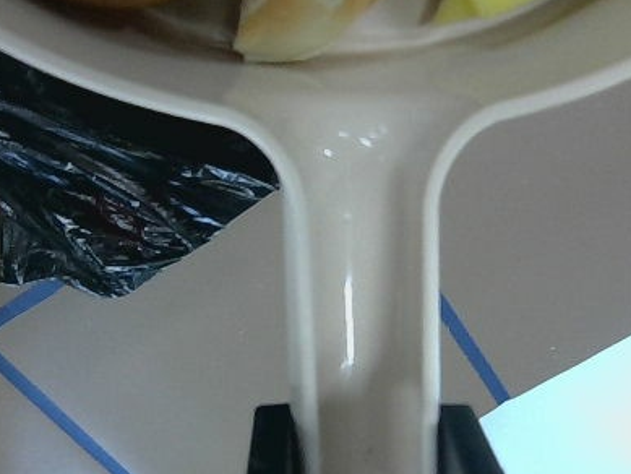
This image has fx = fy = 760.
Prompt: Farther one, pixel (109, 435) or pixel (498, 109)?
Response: Pixel (109, 435).

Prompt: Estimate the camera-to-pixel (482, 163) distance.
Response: 16.9 inches.

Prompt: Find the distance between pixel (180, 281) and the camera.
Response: 17.2 inches.

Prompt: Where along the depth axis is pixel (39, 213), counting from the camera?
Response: 11.5 inches.

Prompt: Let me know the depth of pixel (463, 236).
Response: 17.6 inches.

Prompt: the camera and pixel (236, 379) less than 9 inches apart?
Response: No.

